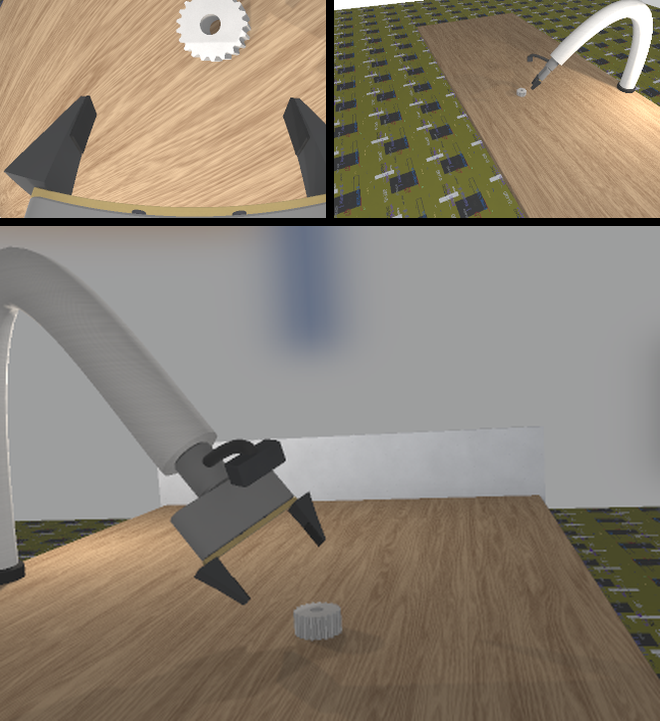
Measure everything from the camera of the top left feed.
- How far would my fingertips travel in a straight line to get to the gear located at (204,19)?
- 64 mm
